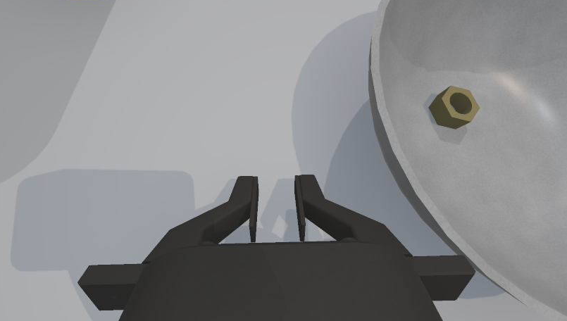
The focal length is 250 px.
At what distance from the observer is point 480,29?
0.480ft

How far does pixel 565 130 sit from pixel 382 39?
12.8 centimetres

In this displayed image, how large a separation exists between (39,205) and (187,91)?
0.265ft

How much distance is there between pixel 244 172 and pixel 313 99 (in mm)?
55

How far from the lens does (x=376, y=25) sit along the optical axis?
9.2cm

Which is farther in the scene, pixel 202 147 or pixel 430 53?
pixel 430 53

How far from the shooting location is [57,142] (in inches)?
4.39

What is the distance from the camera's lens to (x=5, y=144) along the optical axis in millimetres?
108

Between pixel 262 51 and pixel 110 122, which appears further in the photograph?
pixel 262 51

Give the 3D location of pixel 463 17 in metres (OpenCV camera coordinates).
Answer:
(0.099, -0.079, 0.142)

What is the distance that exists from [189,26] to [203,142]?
7.0cm

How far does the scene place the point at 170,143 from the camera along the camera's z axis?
11.9cm

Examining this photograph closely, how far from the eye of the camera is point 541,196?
13.7cm

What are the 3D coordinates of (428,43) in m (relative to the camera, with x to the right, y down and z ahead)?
(0.081, -0.065, 0.142)

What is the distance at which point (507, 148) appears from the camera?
144 millimetres

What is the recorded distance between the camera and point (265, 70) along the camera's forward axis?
13.9cm
